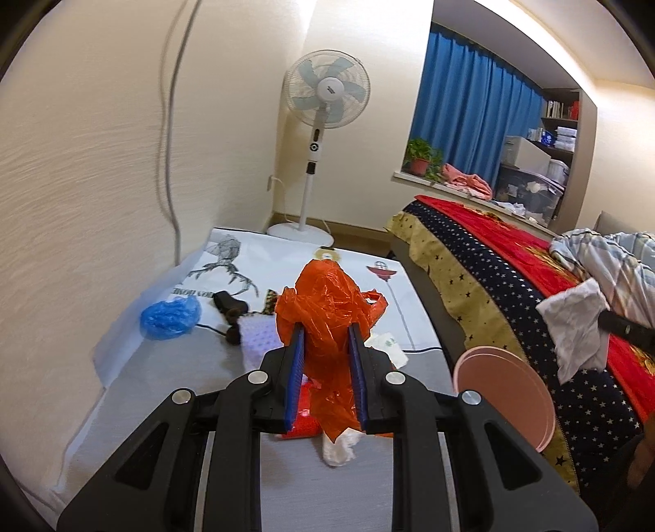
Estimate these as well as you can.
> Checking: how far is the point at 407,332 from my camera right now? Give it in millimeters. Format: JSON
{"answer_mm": 416}
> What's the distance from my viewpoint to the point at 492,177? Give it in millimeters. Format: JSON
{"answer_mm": 2087}
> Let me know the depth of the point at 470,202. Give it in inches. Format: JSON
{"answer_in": 63.8}
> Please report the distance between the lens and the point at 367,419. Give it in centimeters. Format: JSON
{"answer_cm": 6.3}
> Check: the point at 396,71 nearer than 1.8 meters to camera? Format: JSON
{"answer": true}
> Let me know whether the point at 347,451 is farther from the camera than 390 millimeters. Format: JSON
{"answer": false}
